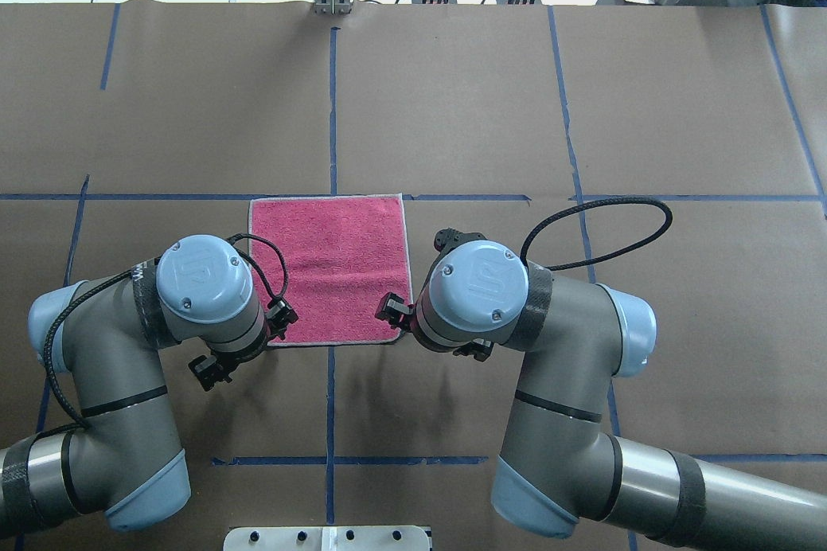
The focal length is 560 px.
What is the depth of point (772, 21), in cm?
103.1
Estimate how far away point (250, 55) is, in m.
0.993
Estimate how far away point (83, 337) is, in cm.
48.3
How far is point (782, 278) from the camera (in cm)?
85.7
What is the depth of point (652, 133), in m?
0.941
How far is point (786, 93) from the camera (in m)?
0.978
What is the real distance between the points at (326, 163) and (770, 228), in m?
0.721
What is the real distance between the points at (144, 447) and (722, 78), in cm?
109.1
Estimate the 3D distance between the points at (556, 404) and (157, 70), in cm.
85.4
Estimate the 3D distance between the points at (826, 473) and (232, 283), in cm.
84.7
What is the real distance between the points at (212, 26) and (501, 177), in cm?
58.9
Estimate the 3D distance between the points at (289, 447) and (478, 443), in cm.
26.0
